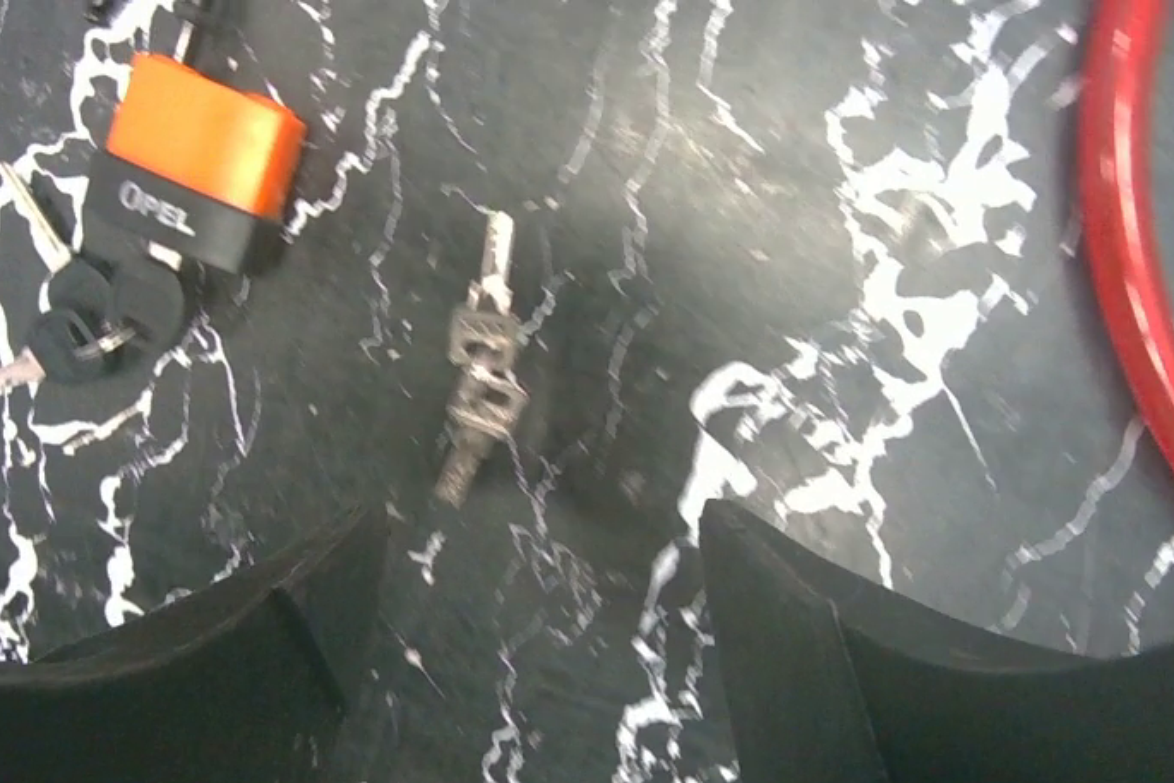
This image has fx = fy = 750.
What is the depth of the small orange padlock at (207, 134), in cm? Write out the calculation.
True size ~ 4.2 cm
Edges: (124, 101), (294, 170)
Size in pixels = sqrt((294 - 124)**2 + (170 - 101)**2) = 183 px
Distance = focal length * true size / size in pixels = 750 * 4.2 / 183 = 17.2 cm
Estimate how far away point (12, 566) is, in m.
0.24
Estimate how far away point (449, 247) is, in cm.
19.6
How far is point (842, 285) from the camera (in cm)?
18.7
